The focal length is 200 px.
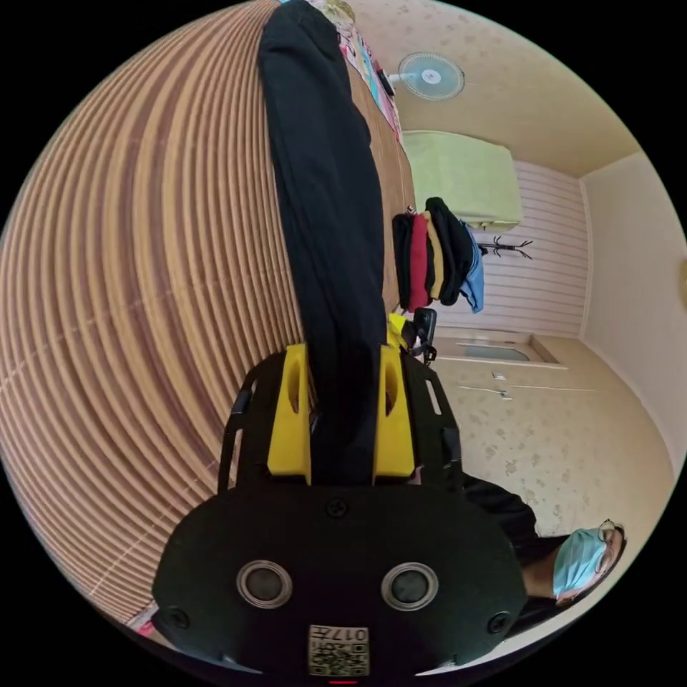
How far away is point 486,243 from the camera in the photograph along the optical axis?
1.69 meters

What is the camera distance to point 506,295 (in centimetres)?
189.9

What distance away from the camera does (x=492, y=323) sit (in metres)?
2.12

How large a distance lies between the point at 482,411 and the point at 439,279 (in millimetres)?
996

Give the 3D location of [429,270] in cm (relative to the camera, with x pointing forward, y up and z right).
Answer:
(66.3, 28.9, 30.2)

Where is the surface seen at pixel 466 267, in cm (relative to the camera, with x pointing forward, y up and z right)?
(61.2, 29.8, 42.9)

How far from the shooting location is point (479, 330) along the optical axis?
7.224 feet

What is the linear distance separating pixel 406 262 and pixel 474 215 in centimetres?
160.5

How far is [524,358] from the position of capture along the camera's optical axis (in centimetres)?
169.3

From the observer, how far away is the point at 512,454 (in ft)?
2.62

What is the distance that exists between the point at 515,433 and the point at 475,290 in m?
0.94

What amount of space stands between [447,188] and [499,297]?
136.4 centimetres

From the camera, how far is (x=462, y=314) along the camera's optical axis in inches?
87.51

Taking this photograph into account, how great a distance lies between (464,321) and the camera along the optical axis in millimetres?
2260

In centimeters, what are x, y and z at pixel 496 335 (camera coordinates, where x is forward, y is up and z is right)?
(213.7, 18.7, 189.6)

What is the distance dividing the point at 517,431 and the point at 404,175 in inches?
61.33

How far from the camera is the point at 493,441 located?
3.005 feet

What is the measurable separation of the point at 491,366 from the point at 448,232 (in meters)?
1.49
